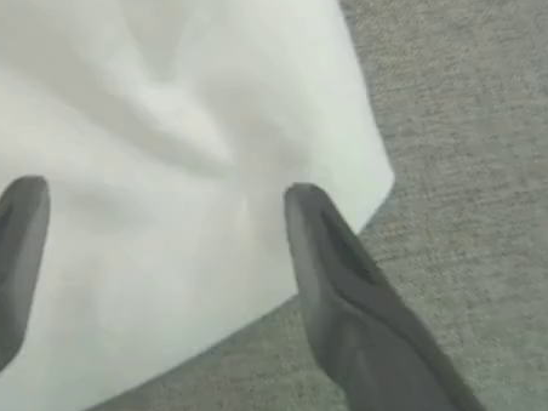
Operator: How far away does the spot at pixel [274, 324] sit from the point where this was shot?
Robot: around 11.9 centimeters
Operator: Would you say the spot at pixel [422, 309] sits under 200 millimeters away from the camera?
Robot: yes
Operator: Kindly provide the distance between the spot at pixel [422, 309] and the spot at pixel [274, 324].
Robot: around 2.7 centimeters
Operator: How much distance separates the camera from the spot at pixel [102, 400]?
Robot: around 11.5 centimeters
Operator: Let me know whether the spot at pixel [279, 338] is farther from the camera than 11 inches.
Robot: no
